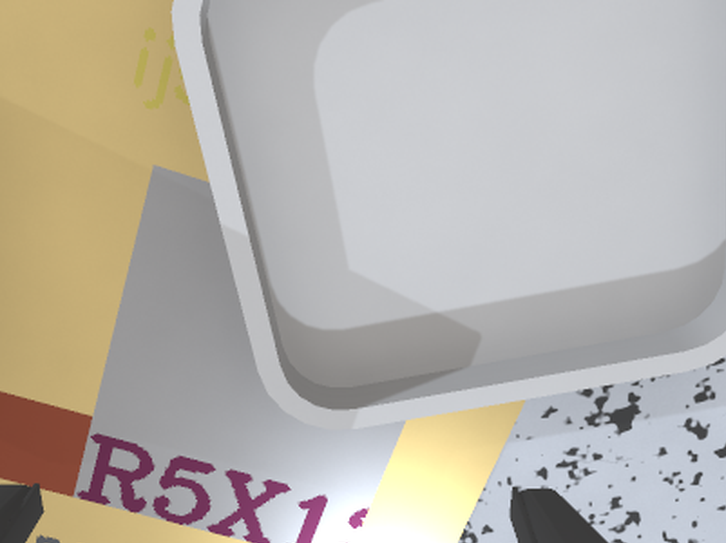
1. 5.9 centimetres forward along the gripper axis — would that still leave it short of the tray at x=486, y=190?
yes
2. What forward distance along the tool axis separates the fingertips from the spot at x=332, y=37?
around 10.3 centimetres
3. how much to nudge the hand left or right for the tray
4.7 centimetres to the right
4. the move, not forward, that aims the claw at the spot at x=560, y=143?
6.5 centimetres to the right / 3.5 centimetres up
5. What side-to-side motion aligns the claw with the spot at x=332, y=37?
0.7 centimetres to the right
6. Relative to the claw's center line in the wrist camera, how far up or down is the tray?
2.3 centimetres up
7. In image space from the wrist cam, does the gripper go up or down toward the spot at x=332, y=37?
up
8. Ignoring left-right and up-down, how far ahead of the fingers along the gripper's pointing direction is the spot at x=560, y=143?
around 10.5 centimetres
